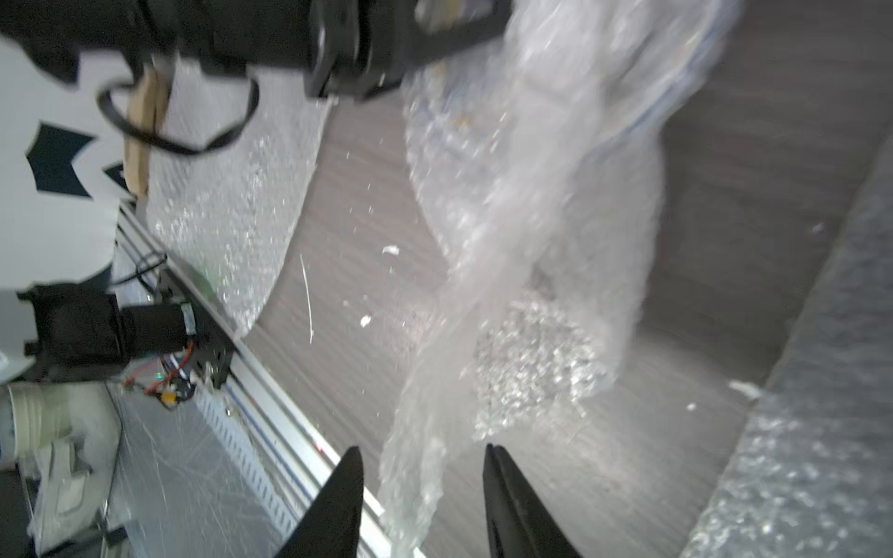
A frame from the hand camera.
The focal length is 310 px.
L/R offset to the bubble wrap near (224, 198) from the tips (m)? A rough figure will do. Answer: left by 0.25
Along the approach direction, how far must the gripper still advance to reach the bubble wrap near (224, 198) (m)? A rough figure will do. Answer: 0.30
